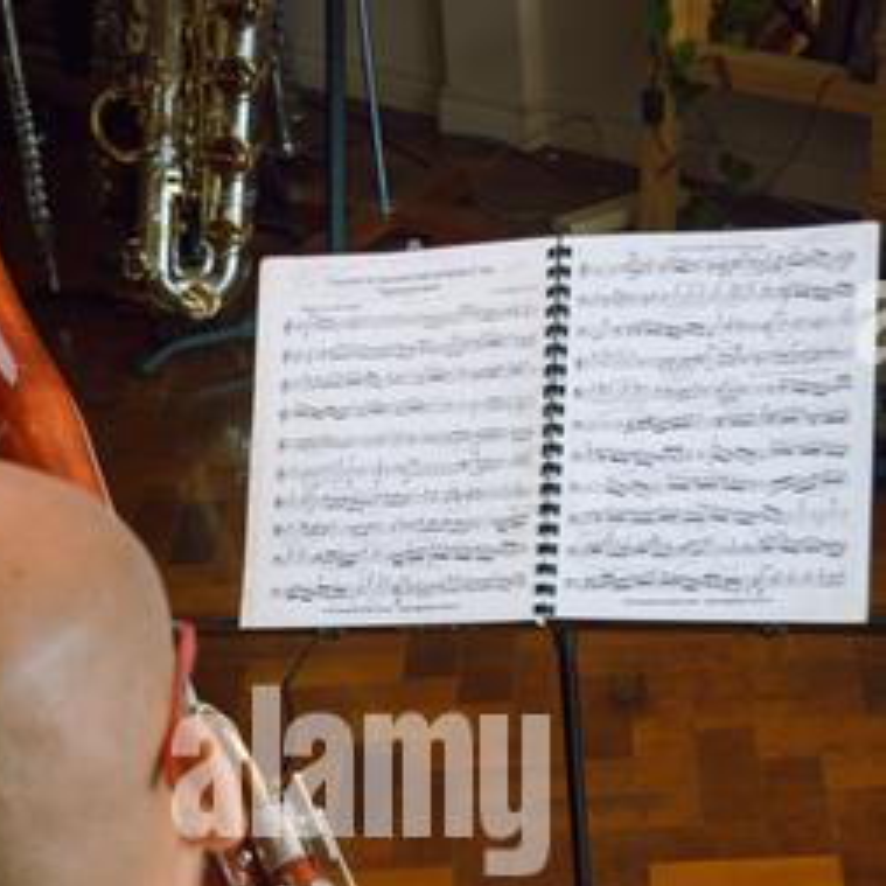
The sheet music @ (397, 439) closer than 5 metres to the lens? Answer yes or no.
yes
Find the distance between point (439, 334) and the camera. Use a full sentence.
Relative to the camera, point (439, 334) sits at a depth of 2.67 metres.
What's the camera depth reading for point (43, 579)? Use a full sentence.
The z-distance from the camera to point (43, 579) is 1.82 metres.
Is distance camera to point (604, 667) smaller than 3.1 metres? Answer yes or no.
no
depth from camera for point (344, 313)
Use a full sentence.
Point (344, 313) sits 2.69 metres from the camera.
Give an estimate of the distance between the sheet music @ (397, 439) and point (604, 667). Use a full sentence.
Point (604, 667) lies at a distance from the sheet music @ (397, 439) of about 1.36 metres.
